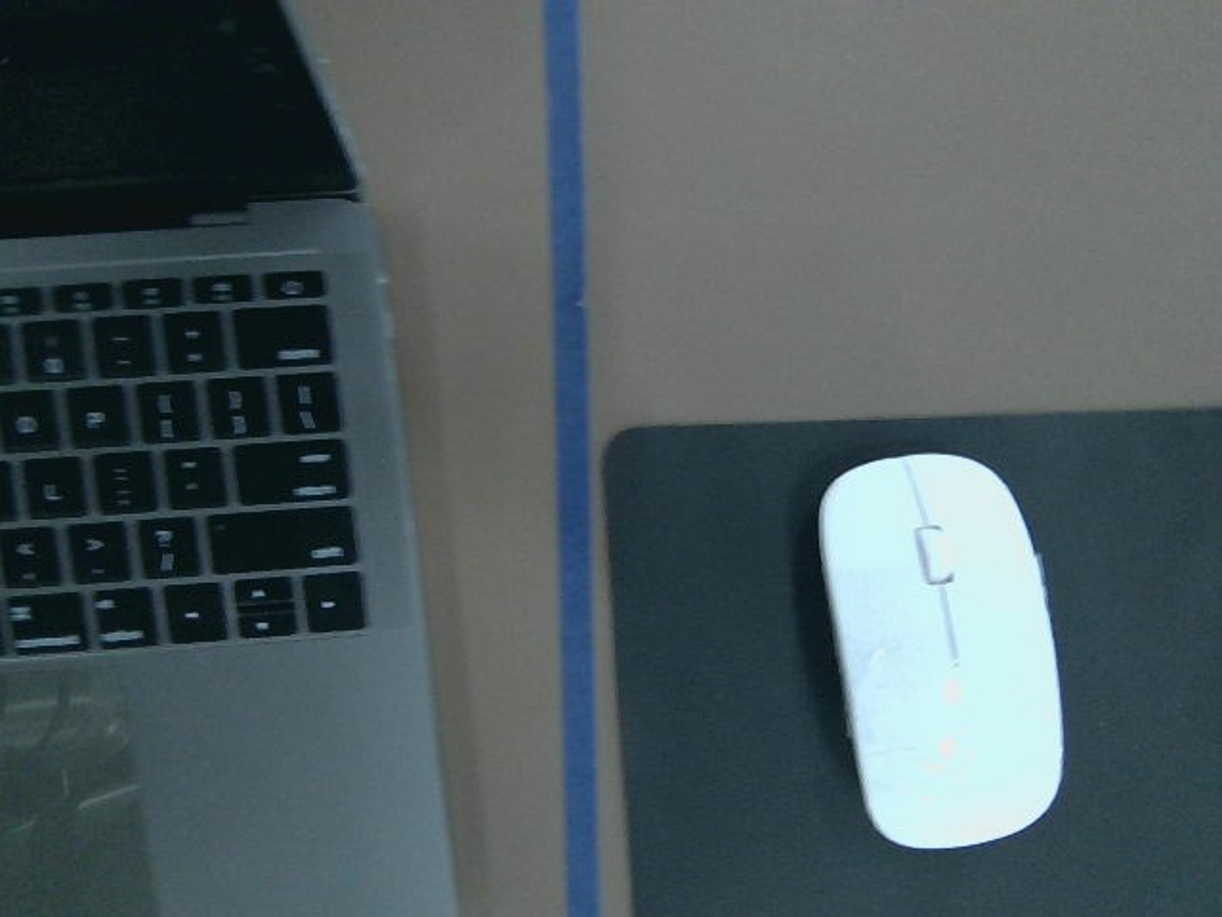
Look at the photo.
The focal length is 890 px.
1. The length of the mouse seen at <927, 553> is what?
0.113 m
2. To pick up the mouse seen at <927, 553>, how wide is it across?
0.061 m
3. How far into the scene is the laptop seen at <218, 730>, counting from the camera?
0.251 m
